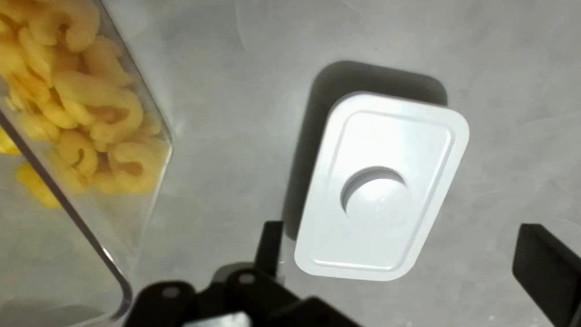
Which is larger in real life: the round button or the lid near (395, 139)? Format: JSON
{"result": "lid"}
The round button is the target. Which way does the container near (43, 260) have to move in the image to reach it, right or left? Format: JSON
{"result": "right"}
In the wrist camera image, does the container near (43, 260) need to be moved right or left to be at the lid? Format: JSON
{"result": "right"}
